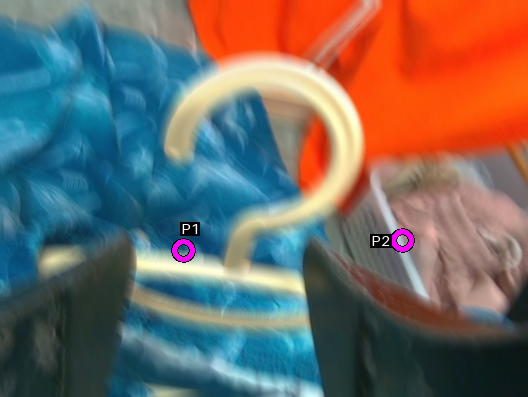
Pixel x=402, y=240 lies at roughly 0.437 m from the camera.
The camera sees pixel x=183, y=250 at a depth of 0.376 m.
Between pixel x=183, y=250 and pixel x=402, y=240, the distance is 0.240 m.
